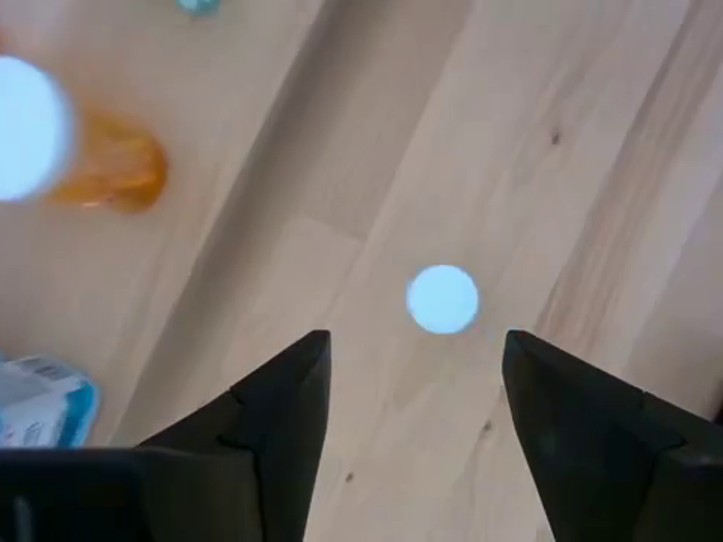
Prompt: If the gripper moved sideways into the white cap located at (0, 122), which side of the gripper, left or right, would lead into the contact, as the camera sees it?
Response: Left.

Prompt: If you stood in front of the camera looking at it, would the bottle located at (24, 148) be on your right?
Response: Yes.

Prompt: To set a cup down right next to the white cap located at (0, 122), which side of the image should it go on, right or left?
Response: Left.

